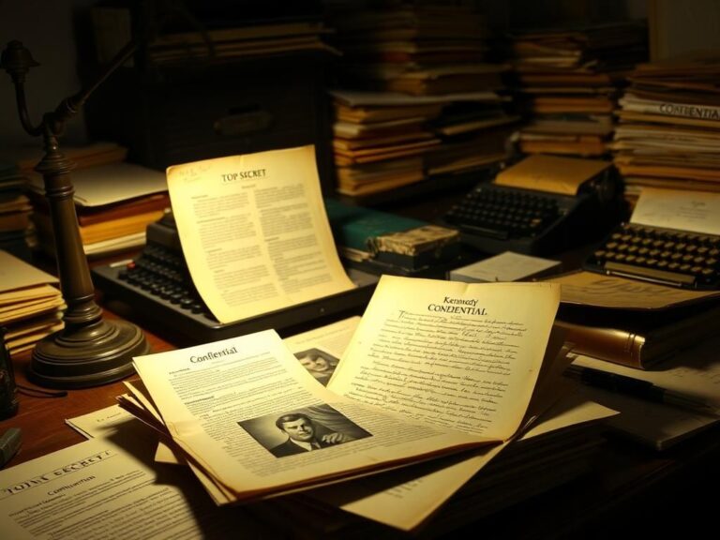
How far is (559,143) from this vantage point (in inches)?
75.5

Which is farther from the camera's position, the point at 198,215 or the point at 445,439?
the point at 198,215

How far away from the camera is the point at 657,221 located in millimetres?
1473

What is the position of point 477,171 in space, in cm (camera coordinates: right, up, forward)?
(30, 25, 212)

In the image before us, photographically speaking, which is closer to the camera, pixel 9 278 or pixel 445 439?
pixel 445 439

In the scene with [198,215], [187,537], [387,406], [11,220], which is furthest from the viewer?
[11,220]

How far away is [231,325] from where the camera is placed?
3.98 feet

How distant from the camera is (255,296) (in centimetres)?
128

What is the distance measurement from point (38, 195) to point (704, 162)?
1.29 metres

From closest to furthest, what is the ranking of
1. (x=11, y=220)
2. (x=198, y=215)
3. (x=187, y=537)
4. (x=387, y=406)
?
1. (x=187, y=537)
2. (x=387, y=406)
3. (x=198, y=215)
4. (x=11, y=220)

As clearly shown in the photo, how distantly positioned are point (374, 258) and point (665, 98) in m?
0.63

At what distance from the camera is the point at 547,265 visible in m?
1.41

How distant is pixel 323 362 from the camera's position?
1.15 meters

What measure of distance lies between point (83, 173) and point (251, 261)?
67 cm

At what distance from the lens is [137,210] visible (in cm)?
166

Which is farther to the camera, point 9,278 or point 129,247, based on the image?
point 129,247

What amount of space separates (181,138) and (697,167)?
101 centimetres

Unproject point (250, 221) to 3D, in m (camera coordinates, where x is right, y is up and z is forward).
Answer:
(-0.17, 0.08, 1.32)

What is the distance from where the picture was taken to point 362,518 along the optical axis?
2.50 ft

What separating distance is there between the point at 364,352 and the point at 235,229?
1.13 ft

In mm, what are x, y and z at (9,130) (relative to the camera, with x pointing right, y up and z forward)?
(-767, 305, 1836)

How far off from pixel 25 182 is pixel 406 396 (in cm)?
105

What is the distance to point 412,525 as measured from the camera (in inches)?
28.2
